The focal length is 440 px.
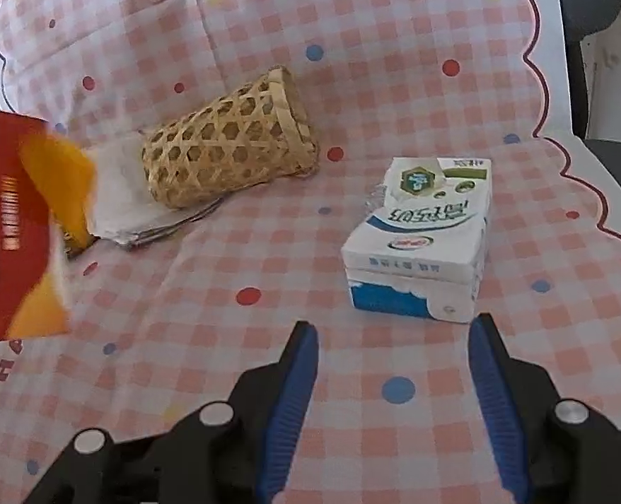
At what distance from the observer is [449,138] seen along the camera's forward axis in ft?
1.176

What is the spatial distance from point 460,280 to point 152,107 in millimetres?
319

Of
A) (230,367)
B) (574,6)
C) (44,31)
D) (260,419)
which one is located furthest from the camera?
(44,31)

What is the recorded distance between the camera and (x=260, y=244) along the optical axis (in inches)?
11.39

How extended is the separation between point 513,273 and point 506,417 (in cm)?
16.4

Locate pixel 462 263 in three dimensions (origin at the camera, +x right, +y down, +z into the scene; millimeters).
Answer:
(68, 5, 186)

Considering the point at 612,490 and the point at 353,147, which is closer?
the point at 612,490

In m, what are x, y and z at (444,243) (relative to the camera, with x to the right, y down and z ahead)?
(0.063, -0.004, 0.199)

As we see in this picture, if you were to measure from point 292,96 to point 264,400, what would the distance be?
27.5 centimetres

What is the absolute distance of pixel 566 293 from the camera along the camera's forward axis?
202 millimetres

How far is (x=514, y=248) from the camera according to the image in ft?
0.789

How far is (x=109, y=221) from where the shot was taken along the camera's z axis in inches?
13.15

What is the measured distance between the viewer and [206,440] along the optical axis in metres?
0.075

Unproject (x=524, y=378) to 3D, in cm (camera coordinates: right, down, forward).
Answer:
(4.6, 2.9, 8.4)

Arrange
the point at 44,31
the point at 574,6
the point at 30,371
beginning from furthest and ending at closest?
the point at 44,31 → the point at 574,6 → the point at 30,371

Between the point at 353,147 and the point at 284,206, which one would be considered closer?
the point at 284,206

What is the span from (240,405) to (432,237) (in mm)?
144

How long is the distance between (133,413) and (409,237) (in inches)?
6.56

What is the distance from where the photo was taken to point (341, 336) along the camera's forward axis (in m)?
0.218

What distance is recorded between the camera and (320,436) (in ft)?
0.580

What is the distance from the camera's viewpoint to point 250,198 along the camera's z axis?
0.339 metres

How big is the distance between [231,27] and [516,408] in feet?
1.163

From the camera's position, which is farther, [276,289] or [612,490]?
[276,289]
